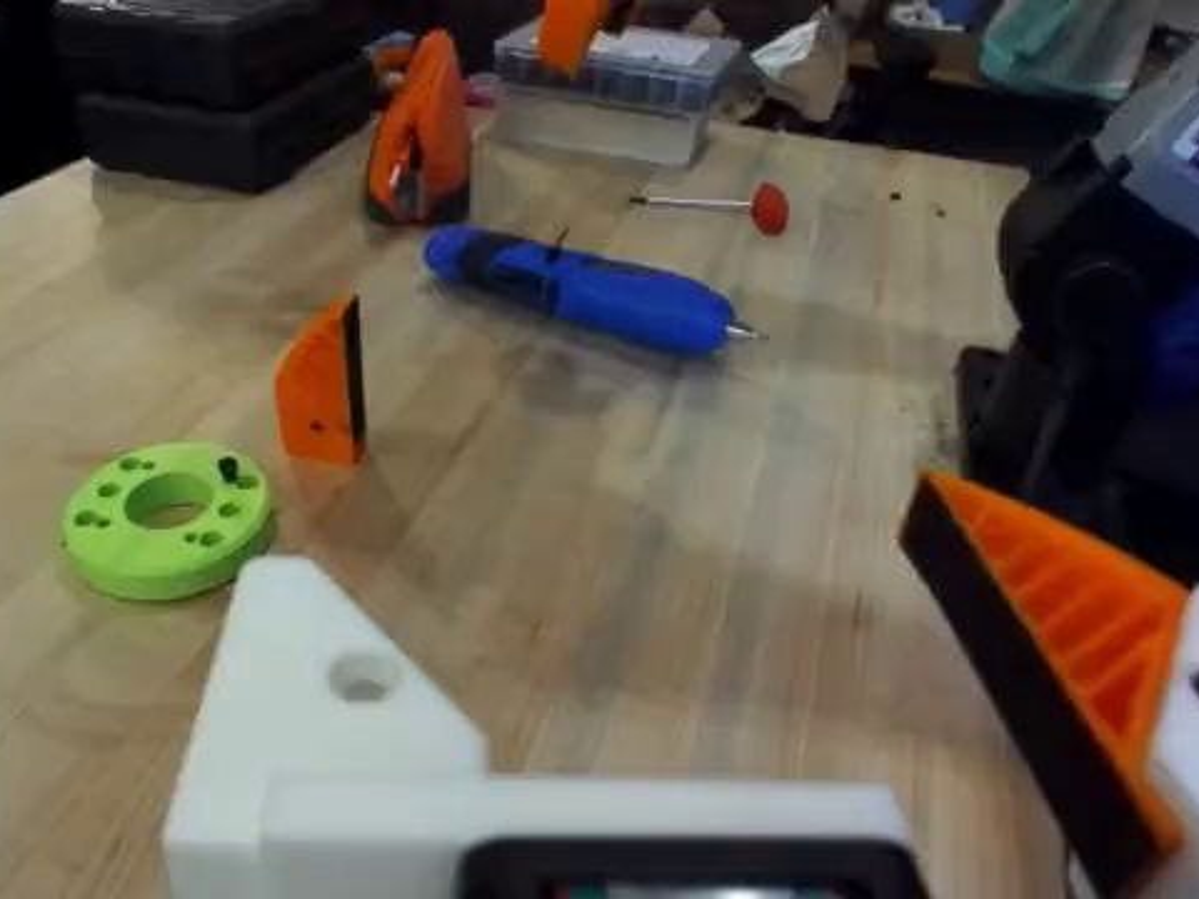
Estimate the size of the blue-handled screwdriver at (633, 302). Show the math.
True size: about 22.3 cm
Edges: (427, 240), (757, 339)
Apparent size = sqrt((757 - 427)^2 + (339 - 240)^2) = 345 px
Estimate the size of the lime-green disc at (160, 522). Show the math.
True size: about 8.6 cm
Edges: (62, 536), (270, 507)
Apparent size = sqrt((270 - 62)^2 + (536 - 507)^2) = 210 px
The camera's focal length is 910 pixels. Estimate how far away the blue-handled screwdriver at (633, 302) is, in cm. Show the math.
Distance = focal length * true size / apparent size = 910 * 22.3 / 345 = 58.8 cm
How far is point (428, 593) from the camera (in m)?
0.392
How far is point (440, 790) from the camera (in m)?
0.103
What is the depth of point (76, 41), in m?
0.697
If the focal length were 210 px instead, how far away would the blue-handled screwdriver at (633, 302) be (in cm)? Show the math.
Distance = focal length * true size / apparent size = 210 * 22.3 / 345 = 13.6 cm
